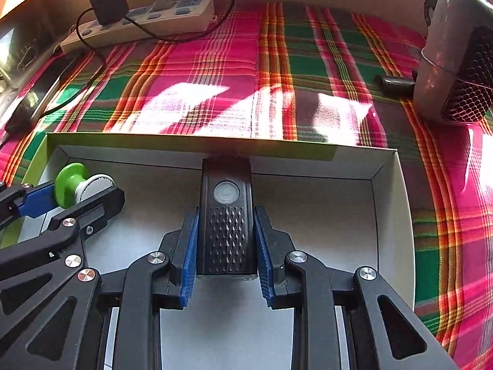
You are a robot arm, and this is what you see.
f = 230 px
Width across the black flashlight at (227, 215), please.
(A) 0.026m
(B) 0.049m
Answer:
(A) 0.026m
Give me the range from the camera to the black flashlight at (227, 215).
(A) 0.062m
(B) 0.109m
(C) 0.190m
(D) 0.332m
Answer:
(B) 0.109m
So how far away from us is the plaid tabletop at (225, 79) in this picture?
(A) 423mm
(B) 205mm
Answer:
(B) 205mm
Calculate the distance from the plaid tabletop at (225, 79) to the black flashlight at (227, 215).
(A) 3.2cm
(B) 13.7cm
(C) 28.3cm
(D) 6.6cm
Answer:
(B) 13.7cm
